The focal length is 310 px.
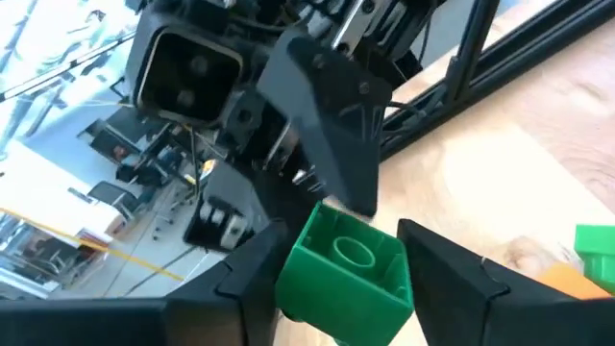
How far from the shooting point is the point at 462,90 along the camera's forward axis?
15.36 inches

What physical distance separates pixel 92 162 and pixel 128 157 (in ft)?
1.44

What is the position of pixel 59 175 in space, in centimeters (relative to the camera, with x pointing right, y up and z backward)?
(-297.1, 0.7, -364.8)

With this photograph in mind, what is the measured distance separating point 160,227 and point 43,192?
1334 millimetres

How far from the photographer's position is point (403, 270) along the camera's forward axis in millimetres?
84

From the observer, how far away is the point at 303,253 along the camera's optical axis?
79 mm

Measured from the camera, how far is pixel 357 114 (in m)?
0.12

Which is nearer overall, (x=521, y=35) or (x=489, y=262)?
(x=489, y=262)

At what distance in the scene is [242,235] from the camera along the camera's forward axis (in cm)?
18.3

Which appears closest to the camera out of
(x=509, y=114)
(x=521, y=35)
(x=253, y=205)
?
(x=253, y=205)

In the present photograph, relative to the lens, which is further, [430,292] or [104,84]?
[104,84]

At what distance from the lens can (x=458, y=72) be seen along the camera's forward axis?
379 mm

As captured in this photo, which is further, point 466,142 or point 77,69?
point 77,69

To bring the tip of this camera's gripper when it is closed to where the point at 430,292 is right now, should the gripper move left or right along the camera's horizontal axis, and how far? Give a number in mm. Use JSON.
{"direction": "right", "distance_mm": 21}

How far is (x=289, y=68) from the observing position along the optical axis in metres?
0.12

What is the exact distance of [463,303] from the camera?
2.62 inches

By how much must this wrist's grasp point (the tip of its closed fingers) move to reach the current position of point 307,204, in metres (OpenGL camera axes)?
(-0.011, 0.006, -0.037)

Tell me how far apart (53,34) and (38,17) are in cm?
17.7

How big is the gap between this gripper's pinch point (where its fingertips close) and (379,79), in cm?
7.0

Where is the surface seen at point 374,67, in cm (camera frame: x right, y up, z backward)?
(3.1, 5.2, -14.9)

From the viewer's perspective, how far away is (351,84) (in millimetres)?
127

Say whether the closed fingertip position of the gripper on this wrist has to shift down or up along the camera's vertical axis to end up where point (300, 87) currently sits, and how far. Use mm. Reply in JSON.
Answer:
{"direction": "up", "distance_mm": 52}

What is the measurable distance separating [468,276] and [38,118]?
478.4cm

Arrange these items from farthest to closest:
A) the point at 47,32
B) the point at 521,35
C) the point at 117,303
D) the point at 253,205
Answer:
the point at 47,32
the point at 521,35
the point at 253,205
the point at 117,303

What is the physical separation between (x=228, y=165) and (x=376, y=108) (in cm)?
7.3

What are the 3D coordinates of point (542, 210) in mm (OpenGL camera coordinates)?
(192, -28, -254)

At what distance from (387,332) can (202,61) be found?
134 millimetres
